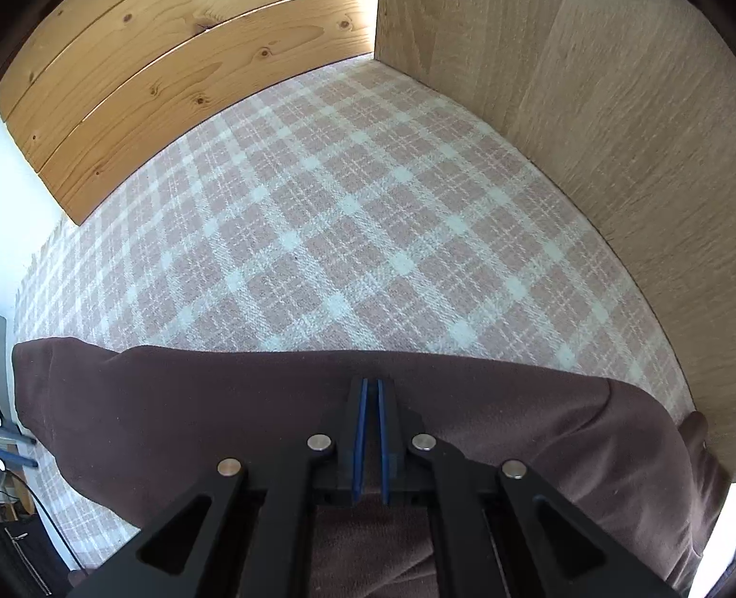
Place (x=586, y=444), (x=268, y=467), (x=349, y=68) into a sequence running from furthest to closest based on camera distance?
(x=349, y=68)
(x=586, y=444)
(x=268, y=467)

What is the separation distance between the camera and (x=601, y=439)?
119 mm

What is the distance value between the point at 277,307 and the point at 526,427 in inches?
5.88

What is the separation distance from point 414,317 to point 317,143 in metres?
0.152

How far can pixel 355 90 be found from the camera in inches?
8.89

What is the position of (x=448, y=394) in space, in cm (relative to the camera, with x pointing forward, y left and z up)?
(12.9, -3.8, -4.5)

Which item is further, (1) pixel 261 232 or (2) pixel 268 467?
(1) pixel 261 232

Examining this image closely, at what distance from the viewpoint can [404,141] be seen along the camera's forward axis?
0.196 meters

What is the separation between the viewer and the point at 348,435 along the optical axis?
8.4 cm

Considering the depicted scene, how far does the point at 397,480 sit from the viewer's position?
6.7cm

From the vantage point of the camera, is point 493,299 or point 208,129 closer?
point 493,299

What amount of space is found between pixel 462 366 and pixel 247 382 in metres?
0.104

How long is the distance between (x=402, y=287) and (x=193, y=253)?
144 mm

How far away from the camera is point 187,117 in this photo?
8.29 inches

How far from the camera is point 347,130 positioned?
0.205 metres

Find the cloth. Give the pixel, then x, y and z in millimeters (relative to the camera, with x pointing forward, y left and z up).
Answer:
(326, 229), at (175, 25, 42)

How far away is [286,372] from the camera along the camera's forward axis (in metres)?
0.133

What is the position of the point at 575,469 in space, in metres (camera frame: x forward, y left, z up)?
(0.113, -0.117, -0.095)
